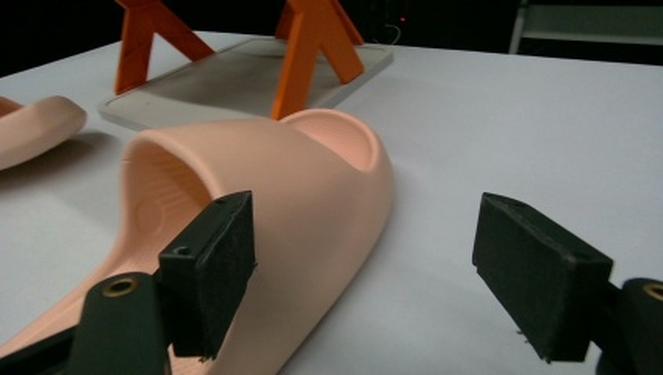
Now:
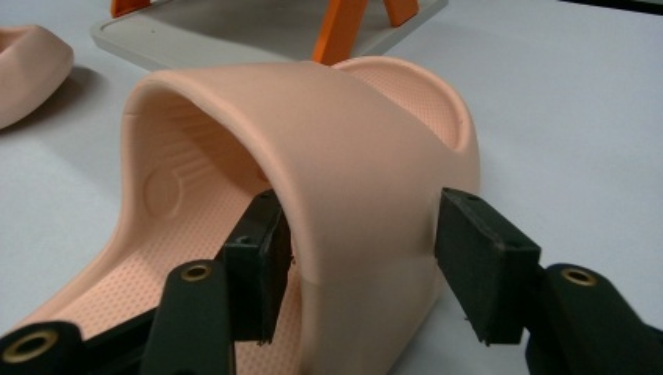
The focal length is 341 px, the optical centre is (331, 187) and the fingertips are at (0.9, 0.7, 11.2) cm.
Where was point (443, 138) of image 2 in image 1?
[355, 163]
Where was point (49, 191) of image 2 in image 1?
[62, 232]
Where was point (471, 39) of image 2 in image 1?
[409, 89]
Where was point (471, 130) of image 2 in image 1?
[381, 156]
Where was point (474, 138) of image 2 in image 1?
[386, 162]
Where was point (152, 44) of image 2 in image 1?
[147, 113]
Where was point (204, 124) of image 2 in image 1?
[178, 166]
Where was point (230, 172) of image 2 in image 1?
[201, 201]
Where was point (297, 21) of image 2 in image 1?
[266, 85]
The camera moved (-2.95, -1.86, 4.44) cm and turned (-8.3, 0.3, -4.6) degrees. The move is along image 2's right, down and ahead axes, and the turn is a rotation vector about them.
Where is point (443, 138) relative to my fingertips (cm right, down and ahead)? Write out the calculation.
Same point in image 1: (355, 163)
Lens distortion: small
Corrected for the turn = (355, 163) rotated by (8.3, -0.3, 4.6) degrees = (358, 115)
Parallax in x = 358 - 443 = -85 px
Pixels from centre = 358 - 331 = 27 px
Depth = (focal length · move right - pixels from centre · move ahead) / parallax = (341 · (-2.95) - 27 · 4.44) / (-85) = (-1005.95 - 119.88) / (-85) = -1125.83 / (-85) = 13.2 cm
Right of the camera = (x - centre x) · depth / focal length = (443 - 331) · 13.2 / 341 = 4.3 cm
Down from the camera = (y - centre y) · depth / focal length = (138 - 187) · 13.2 / 341 = -1.9 cm
Offset = (right, down, depth) - fingertips = (4.3, -1.9, 13.2) - (0.9, 0.7, 11.2) = (3.4, -2.6, 2.0) cm
Between the fingers? no
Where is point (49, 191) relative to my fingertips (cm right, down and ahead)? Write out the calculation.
Same point in image 1: (62, 232)
Lens distortion: small
Corrected for the turn = (62, 232) rotated by (8.3, -0.3, 4.6) degrees = (59, 161)
Parallax in y = 161 - 191 = -30 px
Pixels from centre = 161 - 187 = -26 px
Depth = (focal length · move down - pixels from centre · move ahead) / parallax = (341 · (-1.86) - (-26) · 4.44) / (-30) = (-634.26 - (-115.44)) / (-30) = -518.82 / (-30) = 17.3 cm
Right of the camera ≈ -14.5 cm
Down from the camera ≈ 0.2 cm
Offset = (right, down, depth) - fingertips = (-14.5, 0.2, 17.3) - (0.9, 0.7, 11.2) = (-15.4, -0.5, 6.1) cm
Between the fingers? no
